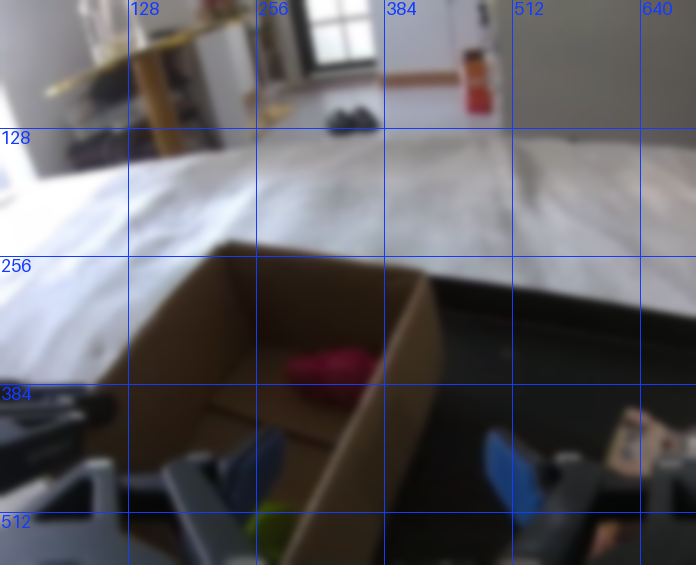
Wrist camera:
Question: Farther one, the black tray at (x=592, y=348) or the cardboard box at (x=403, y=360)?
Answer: the black tray

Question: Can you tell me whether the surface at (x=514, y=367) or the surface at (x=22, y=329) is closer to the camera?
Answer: the surface at (x=514, y=367)

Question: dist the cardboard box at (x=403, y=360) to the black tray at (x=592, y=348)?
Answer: 16.2 cm

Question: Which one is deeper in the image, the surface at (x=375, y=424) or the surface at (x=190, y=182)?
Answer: the surface at (x=190, y=182)

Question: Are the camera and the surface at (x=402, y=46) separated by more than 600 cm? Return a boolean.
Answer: false

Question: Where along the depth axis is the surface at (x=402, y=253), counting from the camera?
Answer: 44.2 cm

